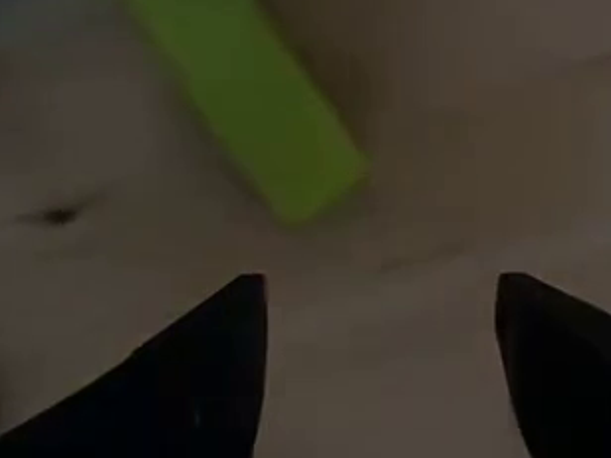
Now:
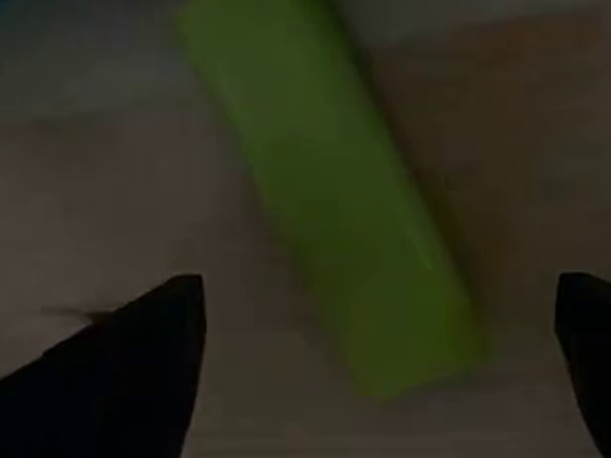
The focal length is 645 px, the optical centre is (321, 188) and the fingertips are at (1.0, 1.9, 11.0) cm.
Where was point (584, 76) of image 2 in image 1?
out of view
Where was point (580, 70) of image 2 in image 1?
out of view
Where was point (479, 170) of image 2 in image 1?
[346, 35]
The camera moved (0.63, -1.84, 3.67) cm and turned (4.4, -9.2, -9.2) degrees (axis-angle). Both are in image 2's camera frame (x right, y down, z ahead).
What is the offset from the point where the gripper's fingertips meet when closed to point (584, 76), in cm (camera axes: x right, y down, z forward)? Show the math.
In image 1: out of view, so can't triangulate
Depth ≈ 11.8 cm
Right of the camera = (x − centre x) × depth ÷ focal length = (584 − 321) × 11.8 ÷ 645 = 4.8 cm
Down from the camera = (y − centre y) × depth ÷ focal length = (76 − 188) × 11.8 ÷ 645 = -2.0 cm
From the fingertips = (right, down, depth) − fingertips = (4.8, -2.0, 11.8) − (1.0, 1.9, 11.0) = (3.8, -3.9, 0.8) cm
Between the fingers? no
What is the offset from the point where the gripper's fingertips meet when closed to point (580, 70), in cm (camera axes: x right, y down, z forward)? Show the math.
In image 1: out of view, so can't triangulate
Depth ≈ 11.8 cm
Right of the camera = (x − centre x) × depth ÷ focal length = (580 − 321) × 11.8 ÷ 645 = 4.7 cm
Down from the camera = (y − centre y) × depth ÷ focal length = (70 − 188) × 11.8 ÷ 645 = -2.2 cm
From the fingertips = (right, down, depth) − fingertips = (4.7, -2.2, 11.8) − (1.0, 1.9, 11.0) = (3.7, -4.1, 0.8) cm
Between the fingers? no
